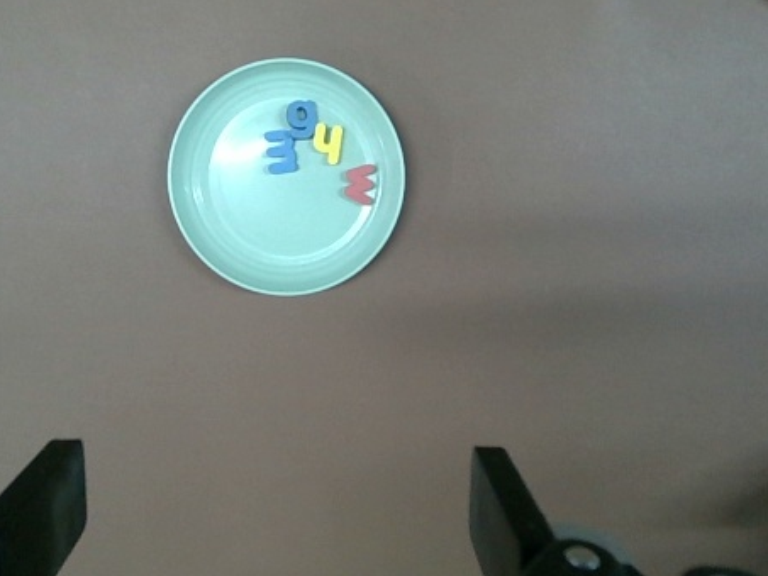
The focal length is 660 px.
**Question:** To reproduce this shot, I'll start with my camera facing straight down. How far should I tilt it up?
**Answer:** 12 deg

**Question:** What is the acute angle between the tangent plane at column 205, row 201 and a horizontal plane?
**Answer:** 25 deg

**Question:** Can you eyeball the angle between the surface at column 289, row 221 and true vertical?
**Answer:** 87 deg

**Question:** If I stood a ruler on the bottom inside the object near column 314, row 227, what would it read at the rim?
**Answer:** 1.9 centimetres

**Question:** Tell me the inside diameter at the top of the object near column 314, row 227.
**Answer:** 18.9 centimetres

